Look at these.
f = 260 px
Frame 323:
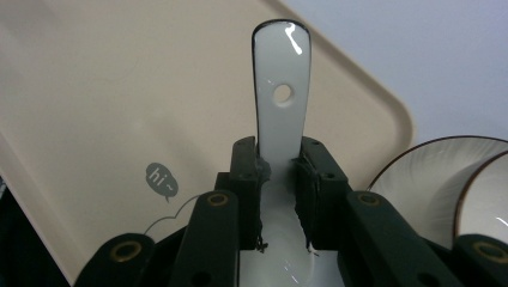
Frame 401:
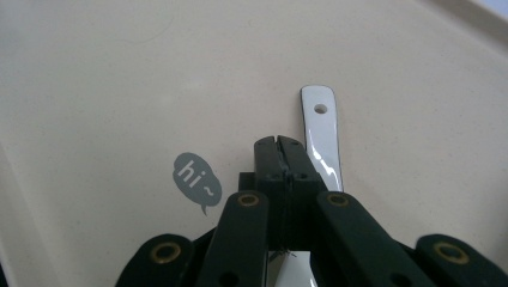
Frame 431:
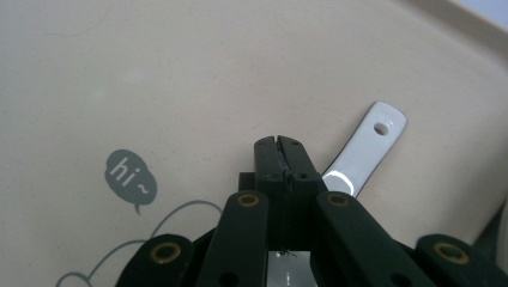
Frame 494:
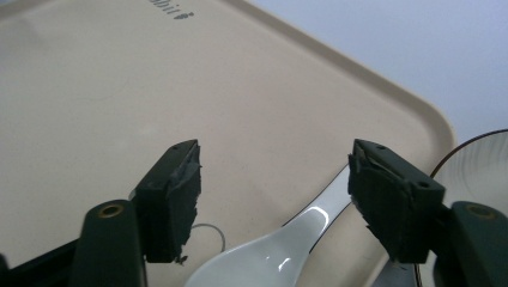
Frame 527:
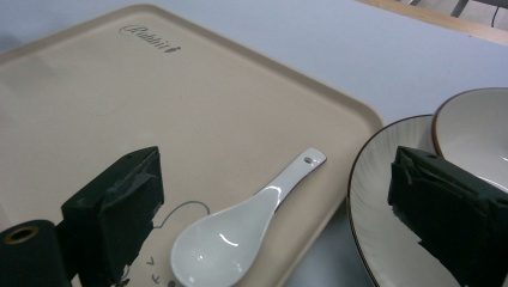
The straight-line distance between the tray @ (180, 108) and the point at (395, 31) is 30 cm.
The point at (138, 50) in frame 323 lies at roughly 23 cm from the camera.
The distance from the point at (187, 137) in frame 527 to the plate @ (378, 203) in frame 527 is 16 cm.
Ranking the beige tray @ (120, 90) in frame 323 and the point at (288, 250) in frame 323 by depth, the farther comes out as the beige tray @ (120, 90) in frame 323.
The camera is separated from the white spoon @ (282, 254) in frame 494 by 14 cm.
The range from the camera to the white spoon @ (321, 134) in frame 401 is 13 cm.
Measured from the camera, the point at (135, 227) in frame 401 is 12 cm away.
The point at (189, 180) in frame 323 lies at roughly 20 cm from the camera.
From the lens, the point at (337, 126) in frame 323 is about 21 cm away.
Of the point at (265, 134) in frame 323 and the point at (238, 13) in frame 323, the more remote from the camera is the point at (238, 13) in frame 323.
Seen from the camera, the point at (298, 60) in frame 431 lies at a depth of 14 cm.
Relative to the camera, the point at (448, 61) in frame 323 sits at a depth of 23 cm.
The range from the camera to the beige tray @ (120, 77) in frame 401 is 16 cm.
